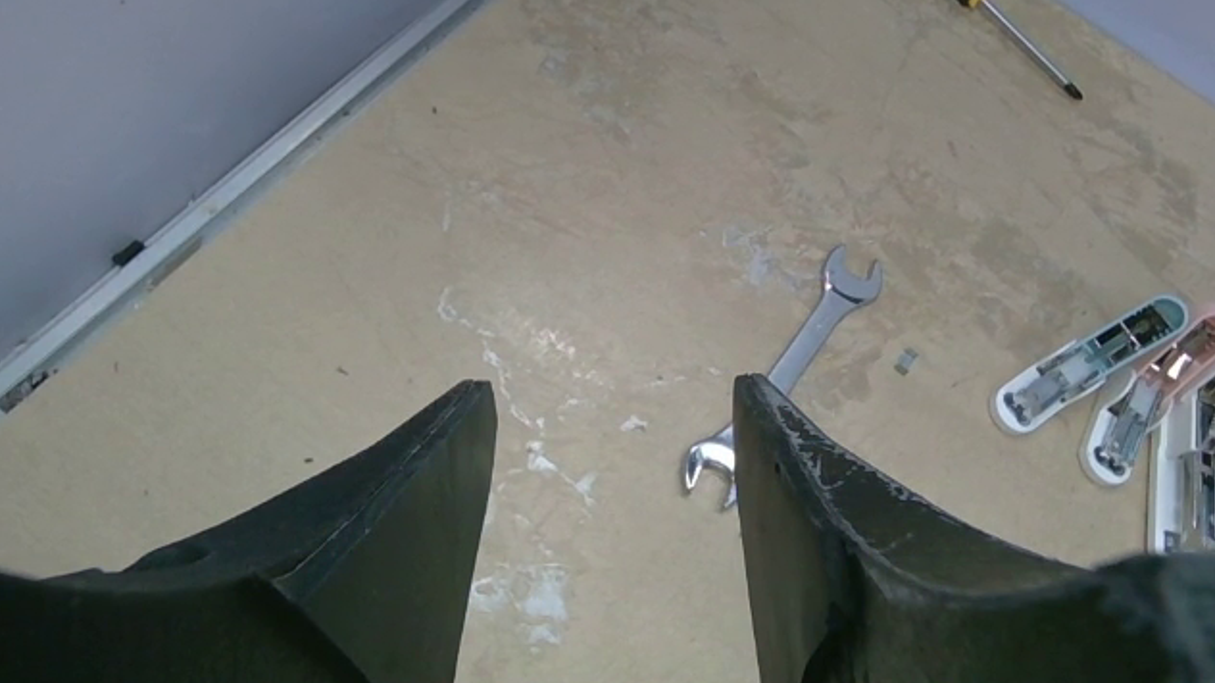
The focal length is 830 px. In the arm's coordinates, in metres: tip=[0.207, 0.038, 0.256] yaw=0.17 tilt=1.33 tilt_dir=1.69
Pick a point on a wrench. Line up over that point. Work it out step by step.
Wrench: at (846, 289)
Spot straight below the gripper: (514, 572)
Error right in the image ≈ 0.170 m
Error up in the image ≈ 0.151 m
Image right, in the arm's axes = (cos(yaw), sin(yaw)) = (cos(0.17), sin(0.17)) = (0.986, 0.169)
Image up, in the arm's axes = (-sin(yaw), cos(yaw)) = (-0.169, 0.986)
Move = error right × image right + error up × image up = 0.170 × (0.986, 0.169) + 0.151 × (-0.169, 0.986) = (0.142, 0.178) m
Target = tip + move = (0.207, 0.038) + (0.142, 0.178) = (0.349, 0.216) m
Length of the move = √(0.142² + 0.178²) = 0.228 m
Lined up before the move (within 0.02 m)? 0.228 ≥ 0.02, so no
